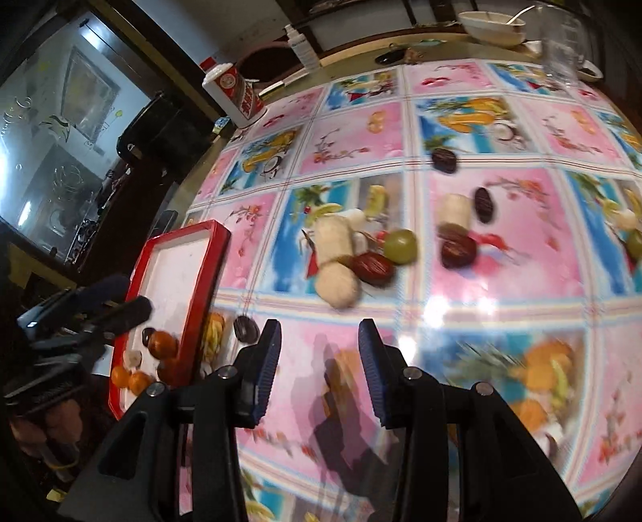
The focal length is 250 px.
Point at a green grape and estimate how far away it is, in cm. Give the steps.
Position in the image: (399, 246)
Endpoints: (400, 229), (400, 266)
Apparent size = 266 − 229 = 37 px
Real size ≈ 2.6 cm
Distance from the camera = focal length × real size ÷ apparent size = 250 × 2.6 ÷ 37 = 17.6 cm
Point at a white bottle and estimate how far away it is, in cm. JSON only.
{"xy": [235, 94], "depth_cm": 38.2}
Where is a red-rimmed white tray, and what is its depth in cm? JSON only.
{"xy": [216, 249], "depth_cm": 26.1}
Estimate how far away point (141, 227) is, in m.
1.078
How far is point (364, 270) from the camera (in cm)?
17.2
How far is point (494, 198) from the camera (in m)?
0.159
